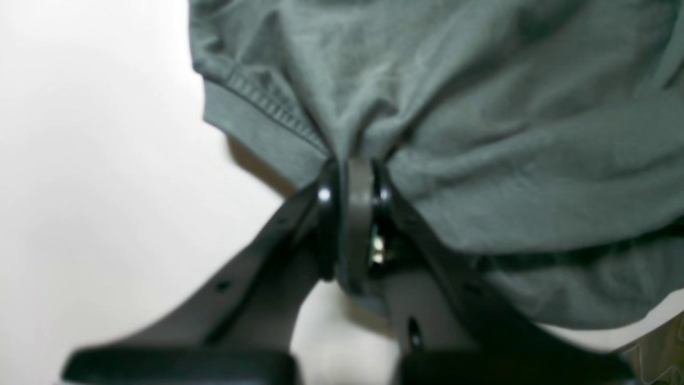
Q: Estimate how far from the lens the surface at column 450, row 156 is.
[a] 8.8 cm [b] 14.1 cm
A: b
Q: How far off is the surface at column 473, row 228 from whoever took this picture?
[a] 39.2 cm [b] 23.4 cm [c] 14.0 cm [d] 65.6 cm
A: c
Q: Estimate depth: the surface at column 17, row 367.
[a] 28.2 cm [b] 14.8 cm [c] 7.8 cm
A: b
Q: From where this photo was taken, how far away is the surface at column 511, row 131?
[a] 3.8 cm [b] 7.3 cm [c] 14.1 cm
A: c
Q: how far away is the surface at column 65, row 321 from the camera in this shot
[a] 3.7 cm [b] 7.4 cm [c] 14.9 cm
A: c
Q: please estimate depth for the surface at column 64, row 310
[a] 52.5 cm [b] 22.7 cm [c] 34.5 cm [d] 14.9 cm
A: d
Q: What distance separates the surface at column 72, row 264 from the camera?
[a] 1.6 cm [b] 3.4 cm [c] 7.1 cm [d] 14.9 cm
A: d
